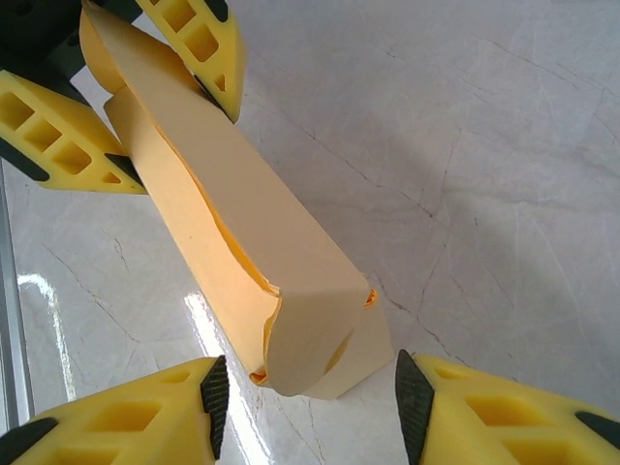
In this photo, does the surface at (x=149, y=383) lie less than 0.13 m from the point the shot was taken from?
yes
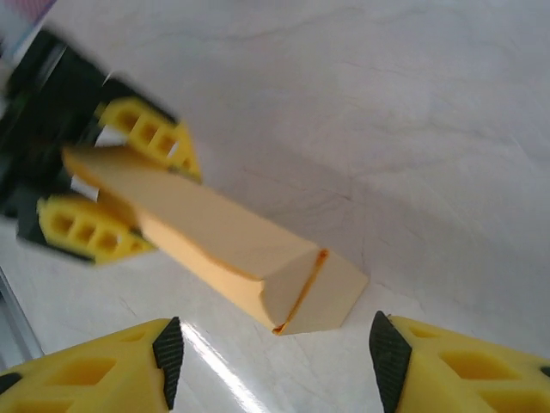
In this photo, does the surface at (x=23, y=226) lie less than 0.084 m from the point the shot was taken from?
no
